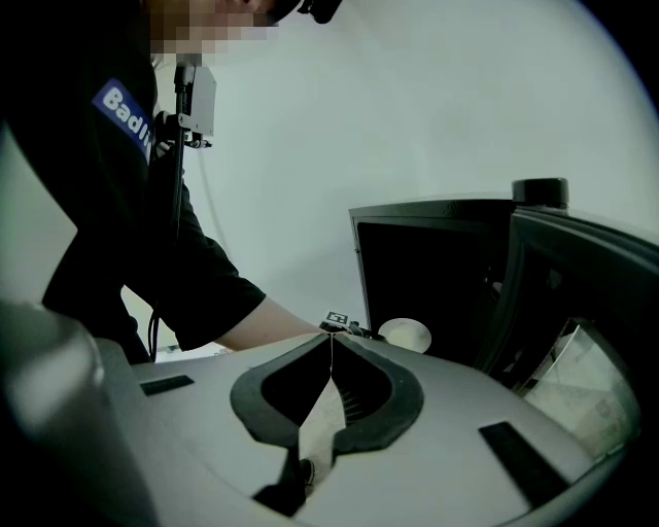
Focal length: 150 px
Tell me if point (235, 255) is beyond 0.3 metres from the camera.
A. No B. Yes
B
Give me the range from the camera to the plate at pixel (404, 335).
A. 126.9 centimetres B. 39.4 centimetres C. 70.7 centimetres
B
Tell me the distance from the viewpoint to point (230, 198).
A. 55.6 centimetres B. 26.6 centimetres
A
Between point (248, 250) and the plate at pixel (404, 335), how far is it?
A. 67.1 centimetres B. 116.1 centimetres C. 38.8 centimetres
A
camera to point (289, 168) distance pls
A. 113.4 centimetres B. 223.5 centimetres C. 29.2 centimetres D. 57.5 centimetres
D
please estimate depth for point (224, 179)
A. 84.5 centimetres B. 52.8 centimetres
B
